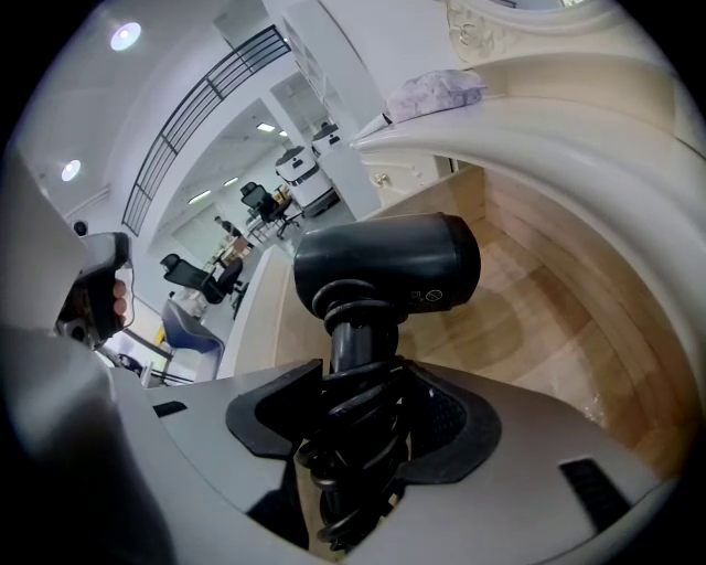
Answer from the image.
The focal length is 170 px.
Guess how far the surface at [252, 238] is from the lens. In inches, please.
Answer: Approx. 135.3 in.
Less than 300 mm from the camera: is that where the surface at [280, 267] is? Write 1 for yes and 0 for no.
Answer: 1
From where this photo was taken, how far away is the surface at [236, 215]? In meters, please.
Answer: Approx. 3.689 m.
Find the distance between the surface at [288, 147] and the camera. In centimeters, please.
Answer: Approx. 315.3 cm.
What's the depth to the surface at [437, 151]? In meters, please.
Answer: Approx. 0.126 m.
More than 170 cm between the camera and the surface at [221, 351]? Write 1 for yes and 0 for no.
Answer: 0
